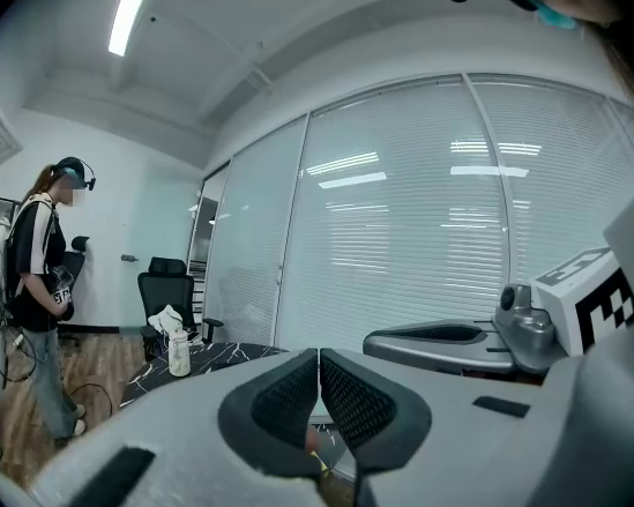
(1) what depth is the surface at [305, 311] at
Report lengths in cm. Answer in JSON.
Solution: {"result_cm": 90.0}
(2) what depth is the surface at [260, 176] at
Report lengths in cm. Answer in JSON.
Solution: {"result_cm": 135.9}
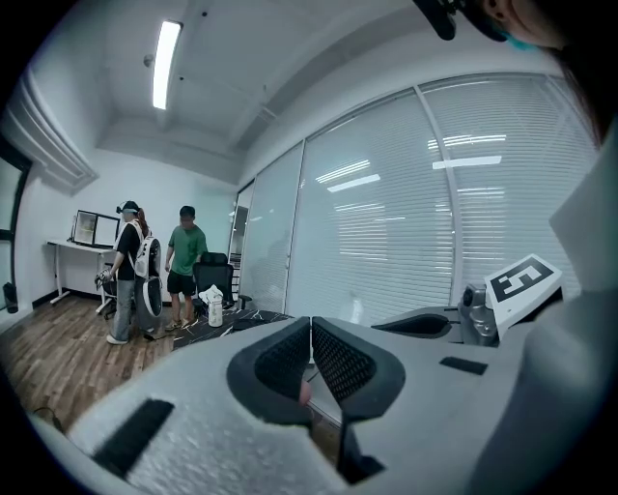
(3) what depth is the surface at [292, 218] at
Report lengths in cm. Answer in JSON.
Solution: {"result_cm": 125.0}
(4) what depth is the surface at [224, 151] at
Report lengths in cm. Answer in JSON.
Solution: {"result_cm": 253.5}
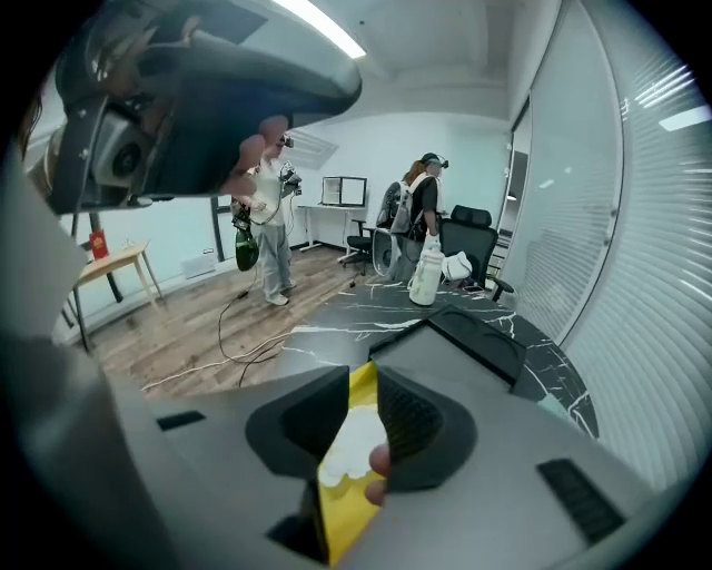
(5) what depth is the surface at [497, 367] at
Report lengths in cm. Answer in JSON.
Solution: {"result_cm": 21.2}
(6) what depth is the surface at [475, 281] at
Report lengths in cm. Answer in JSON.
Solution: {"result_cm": 119.1}
